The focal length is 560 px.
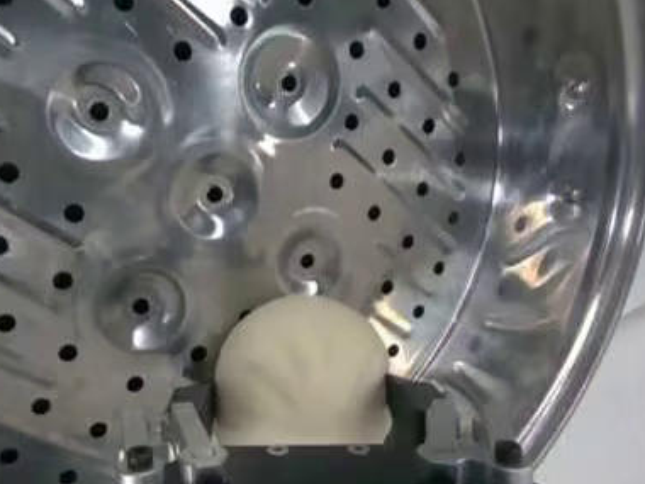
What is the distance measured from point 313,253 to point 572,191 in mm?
111

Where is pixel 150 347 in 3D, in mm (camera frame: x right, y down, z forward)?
(-68, 42, 214)

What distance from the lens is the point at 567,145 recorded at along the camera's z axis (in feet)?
0.79

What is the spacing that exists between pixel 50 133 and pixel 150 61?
1.65 inches

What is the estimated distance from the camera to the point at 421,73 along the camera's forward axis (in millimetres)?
248

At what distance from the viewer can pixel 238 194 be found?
21.9cm

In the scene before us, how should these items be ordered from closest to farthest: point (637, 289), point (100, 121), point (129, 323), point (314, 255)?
point (100, 121)
point (129, 323)
point (314, 255)
point (637, 289)

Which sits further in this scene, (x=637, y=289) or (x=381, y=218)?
(x=637, y=289)

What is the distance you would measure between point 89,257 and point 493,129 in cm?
18.7

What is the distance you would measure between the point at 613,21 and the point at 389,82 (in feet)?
0.27

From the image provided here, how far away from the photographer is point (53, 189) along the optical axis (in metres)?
0.19

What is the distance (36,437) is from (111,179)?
10.1 cm

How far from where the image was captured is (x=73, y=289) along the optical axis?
0.20 metres

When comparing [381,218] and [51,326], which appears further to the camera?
[381,218]

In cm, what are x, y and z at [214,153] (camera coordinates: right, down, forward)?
(-4.1, -3.3, 21.0)

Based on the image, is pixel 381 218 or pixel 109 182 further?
pixel 381 218

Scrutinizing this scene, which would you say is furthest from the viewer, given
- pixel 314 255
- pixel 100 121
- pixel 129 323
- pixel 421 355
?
pixel 421 355

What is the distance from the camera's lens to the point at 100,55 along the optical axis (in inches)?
7.23

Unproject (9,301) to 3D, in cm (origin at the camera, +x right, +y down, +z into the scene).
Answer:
(-11.0, 2.1, 18.7)

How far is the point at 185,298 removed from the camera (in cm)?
21.7

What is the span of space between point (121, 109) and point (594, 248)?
18.8 cm

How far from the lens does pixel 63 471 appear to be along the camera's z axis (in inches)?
8.27

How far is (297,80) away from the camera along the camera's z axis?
0.22 meters
